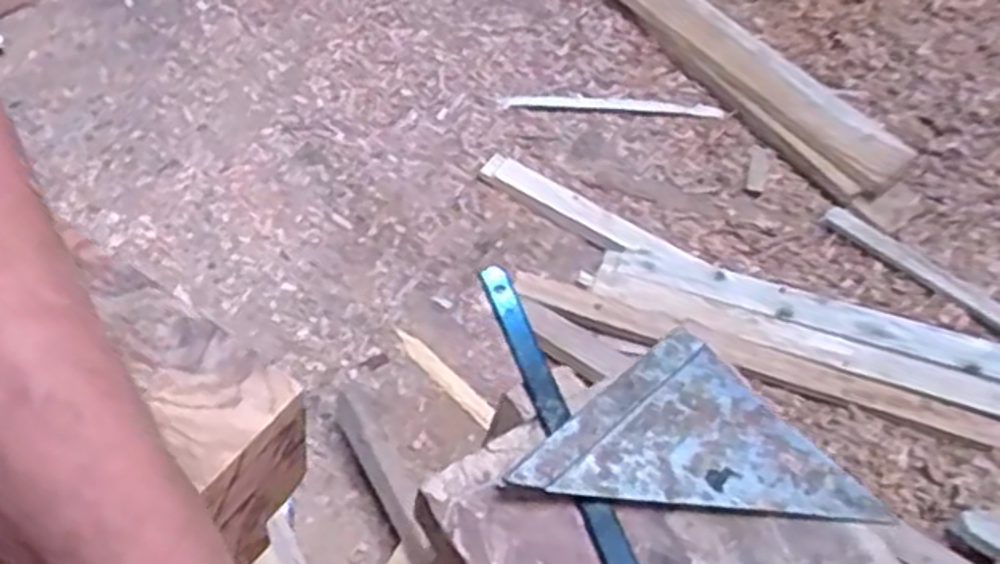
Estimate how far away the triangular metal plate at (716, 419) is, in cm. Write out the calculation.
Edge pixels: (505, 478), (891, 513)
Physical size ≈ 22.7 cm
Size in the image = √((891 − 505)² + (513 − 478)²) = 388 px
Focal length ≈ 970 px
Distance from the camera = focal length × physical size / size in the image = 970 × 22.7 / 388 = 56.8 cm
